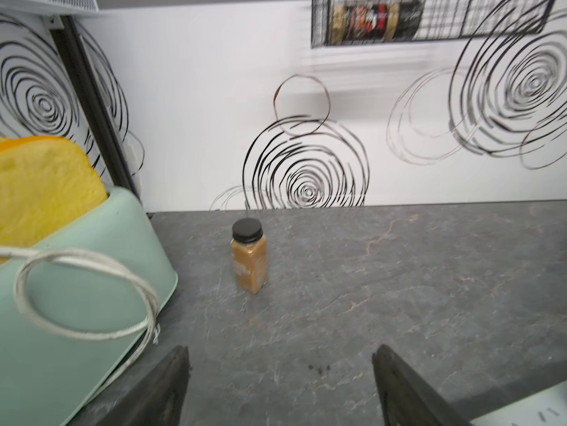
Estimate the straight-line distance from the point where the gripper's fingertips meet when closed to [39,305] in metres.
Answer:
0.232

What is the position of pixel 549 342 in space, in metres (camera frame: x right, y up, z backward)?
(0.335, -0.152, -0.303)

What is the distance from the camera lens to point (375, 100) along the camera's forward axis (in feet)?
1.666

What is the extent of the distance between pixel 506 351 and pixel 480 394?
0.075 m

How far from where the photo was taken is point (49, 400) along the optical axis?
0.703 feet

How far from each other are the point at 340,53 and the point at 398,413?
20.70 inches

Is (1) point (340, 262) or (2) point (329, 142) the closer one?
(1) point (340, 262)

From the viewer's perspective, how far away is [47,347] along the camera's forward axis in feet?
0.678

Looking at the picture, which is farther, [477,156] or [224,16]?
[477,156]

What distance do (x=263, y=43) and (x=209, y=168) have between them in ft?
0.882

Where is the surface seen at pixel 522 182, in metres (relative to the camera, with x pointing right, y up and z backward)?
(0.580, 0.070, -0.588)

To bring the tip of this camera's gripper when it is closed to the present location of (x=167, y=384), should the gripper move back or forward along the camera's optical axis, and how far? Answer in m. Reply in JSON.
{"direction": "back", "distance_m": 0.019}

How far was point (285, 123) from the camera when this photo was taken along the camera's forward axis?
52.6cm

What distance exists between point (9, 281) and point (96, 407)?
0.163 meters

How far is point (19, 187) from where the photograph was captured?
19.6 centimetres

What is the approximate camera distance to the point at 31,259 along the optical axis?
0.180 m

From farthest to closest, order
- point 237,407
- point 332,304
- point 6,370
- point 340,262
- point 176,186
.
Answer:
point 176,186 > point 340,262 > point 332,304 > point 237,407 > point 6,370

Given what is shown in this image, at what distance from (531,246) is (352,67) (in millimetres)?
460

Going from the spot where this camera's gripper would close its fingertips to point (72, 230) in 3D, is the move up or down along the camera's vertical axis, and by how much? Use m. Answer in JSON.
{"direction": "up", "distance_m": 0.036}

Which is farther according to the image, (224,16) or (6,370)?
(224,16)

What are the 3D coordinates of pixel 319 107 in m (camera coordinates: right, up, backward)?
(0.077, 0.210, -0.513)

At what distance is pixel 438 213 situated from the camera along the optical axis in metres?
0.538

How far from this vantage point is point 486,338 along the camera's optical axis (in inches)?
12.13

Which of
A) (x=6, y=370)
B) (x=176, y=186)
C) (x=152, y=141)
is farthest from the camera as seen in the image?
(x=176, y=186)

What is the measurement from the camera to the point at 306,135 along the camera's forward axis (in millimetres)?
541

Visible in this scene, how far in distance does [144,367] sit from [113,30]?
534 mm

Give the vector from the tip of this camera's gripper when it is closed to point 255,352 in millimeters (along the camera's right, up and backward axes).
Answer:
(-34, -113, -203)
